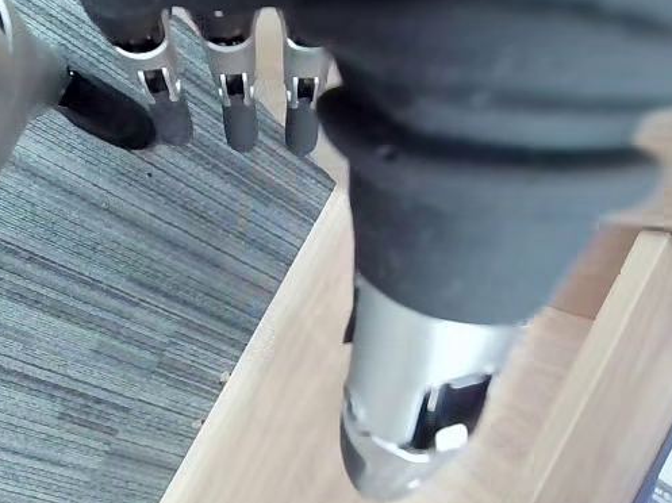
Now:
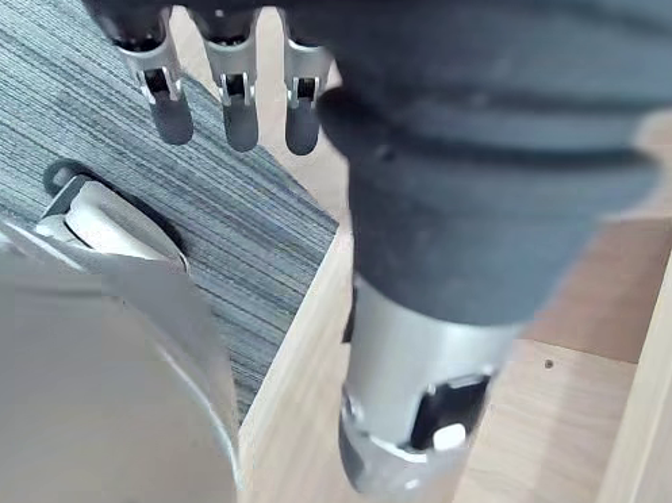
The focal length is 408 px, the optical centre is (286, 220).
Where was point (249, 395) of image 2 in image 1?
[245, 336]
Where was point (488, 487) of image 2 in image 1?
hidden
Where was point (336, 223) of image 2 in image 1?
[333, 182]
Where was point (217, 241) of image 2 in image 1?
[216, 196]
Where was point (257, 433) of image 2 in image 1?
[252, 369]
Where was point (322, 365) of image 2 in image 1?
[312, 314]
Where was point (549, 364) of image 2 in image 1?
hidden
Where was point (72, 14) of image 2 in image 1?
out of view
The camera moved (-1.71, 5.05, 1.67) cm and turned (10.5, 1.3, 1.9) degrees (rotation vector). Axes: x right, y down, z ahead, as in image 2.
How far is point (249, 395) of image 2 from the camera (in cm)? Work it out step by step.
In image 1: (245, 336)
Lens distortion: small
Corrected for the turn = (245, 336) rotated by (-10.5, -1.3, -1.9) degrees = (238, 424)
Shift in y = 424 - 395 = 29 px
Pixels from centre = 424 - 220 = 204 px
Depth = (focal length · move down - pixels from centre · move ahead) / shift = (408 · 5.05 - 204 · 1.67) / 29 = (2060.4 - 340.68) / 29 = 1719.72 / 29 = 59.3 cm
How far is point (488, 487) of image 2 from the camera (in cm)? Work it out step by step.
In image 1: hidden, so can't triangulate
Depth ≈ 59.7 cm
